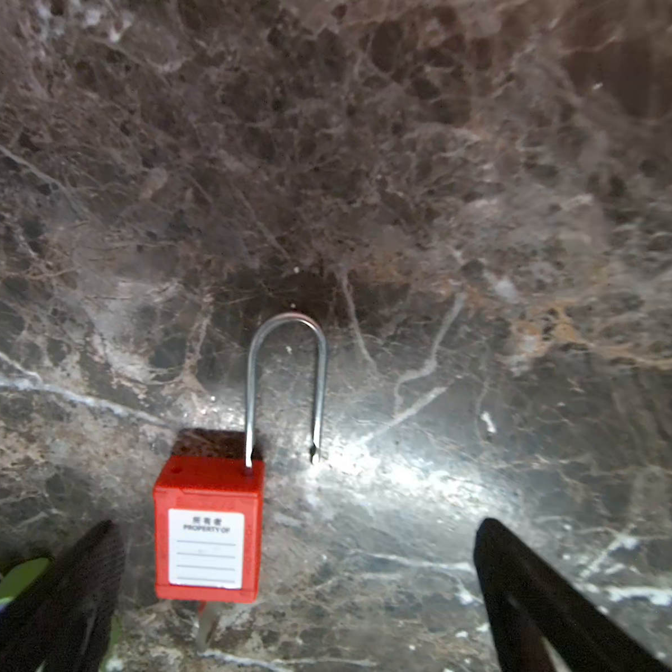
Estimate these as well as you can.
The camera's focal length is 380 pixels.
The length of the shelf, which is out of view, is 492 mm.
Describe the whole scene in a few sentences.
An open red padlock with a white label and a tall silver shackle lies on a glossy brown and grey stone-patterned surface. Dark gripper fingers reach in from the lower left and lower right, and something green is partly visible at the lower left edge. A bright light reflects off the surface near the middle.
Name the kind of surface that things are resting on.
Dark, veined marble-like stone
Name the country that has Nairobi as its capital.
Nairobi is the capital of Kenya.
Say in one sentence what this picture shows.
A red padlock with a long metal shackle standing open lies on a brown and grey marbled surface, between two dark gripper fingers.
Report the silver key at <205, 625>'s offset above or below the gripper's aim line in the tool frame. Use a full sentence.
To line the gripper up with the silver key at <205, 625> in its own frame, it must move 10.3 centimetres down.
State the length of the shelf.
The shelf is 492 mm long.
